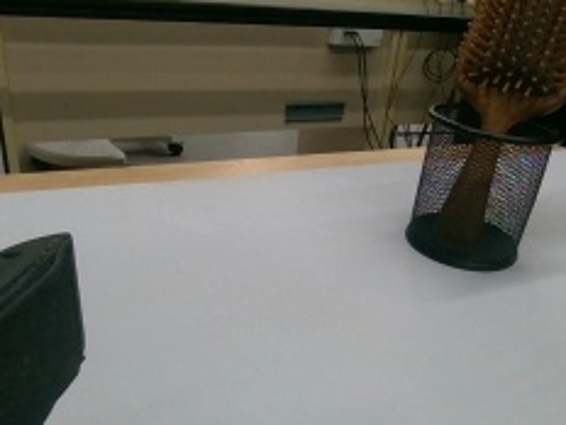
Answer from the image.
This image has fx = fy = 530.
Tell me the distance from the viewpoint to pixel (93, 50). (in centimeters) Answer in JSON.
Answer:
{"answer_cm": 136.2}
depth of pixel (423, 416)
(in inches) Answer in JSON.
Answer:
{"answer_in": 9.6}
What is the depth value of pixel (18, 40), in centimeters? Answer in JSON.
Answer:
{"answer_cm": 127.7}
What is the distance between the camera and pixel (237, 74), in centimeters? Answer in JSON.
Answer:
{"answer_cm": 155.9}
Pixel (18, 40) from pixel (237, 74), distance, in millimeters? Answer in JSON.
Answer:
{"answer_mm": 584}
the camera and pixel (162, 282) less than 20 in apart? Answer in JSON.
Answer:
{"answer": true}
